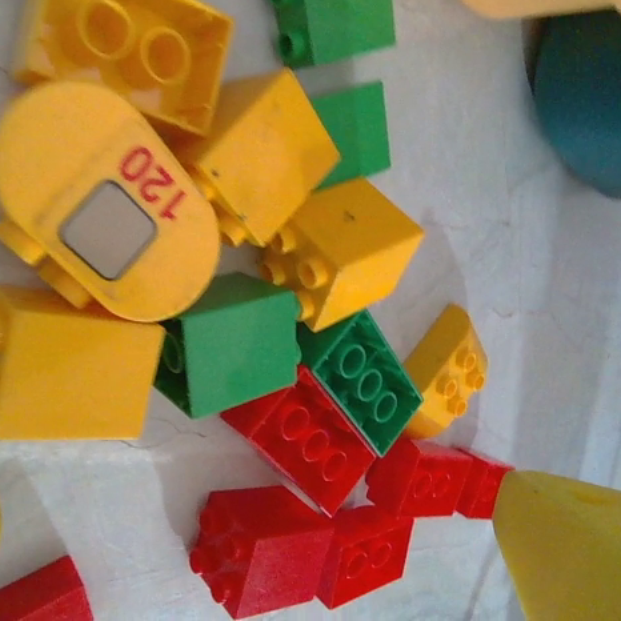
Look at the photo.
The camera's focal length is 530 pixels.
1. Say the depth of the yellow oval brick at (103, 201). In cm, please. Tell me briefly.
The yellow oval brick at (103, 201) sits about 12.1 centimetres away.
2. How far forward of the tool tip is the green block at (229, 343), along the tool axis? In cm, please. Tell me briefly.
Still 6.3 centimetres.
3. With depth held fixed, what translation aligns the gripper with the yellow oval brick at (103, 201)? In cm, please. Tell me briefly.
You'd go 3.3 centimetres to the left and 4.0 centimetres up.
